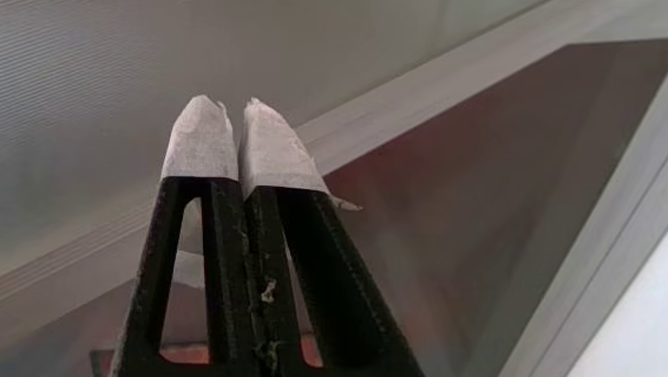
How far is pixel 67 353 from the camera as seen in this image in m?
0.67

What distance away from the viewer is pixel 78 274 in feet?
0.74

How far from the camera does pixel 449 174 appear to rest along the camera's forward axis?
1.918ft

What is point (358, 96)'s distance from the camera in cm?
29.5

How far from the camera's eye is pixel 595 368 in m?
0.82

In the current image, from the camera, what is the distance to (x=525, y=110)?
1.807ft

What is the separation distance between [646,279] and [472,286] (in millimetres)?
147

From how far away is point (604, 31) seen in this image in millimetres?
507

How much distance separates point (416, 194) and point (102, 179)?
40.2 centimetres

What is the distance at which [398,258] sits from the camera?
2.144ft

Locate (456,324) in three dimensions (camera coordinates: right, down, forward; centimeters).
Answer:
(10.7, 12.5, 75.6)

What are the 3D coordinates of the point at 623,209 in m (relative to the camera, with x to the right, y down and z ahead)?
(0.219, 0.016, 0.659)

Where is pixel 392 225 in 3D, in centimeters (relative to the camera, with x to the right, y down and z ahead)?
(4.1, 2.8, 61.8)

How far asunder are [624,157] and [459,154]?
126 millimetres

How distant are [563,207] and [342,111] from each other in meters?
0.39

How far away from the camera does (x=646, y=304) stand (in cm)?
73.7

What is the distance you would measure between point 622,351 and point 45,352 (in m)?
0.53
